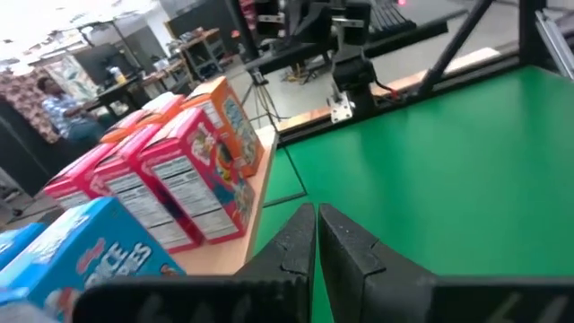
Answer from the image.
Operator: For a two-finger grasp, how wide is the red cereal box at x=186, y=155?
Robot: around 7.2 cm
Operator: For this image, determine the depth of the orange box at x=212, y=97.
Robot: around 34.0 cm
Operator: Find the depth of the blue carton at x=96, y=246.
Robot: around 16.6 cm
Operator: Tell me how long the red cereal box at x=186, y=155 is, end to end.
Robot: around 12.5 cm
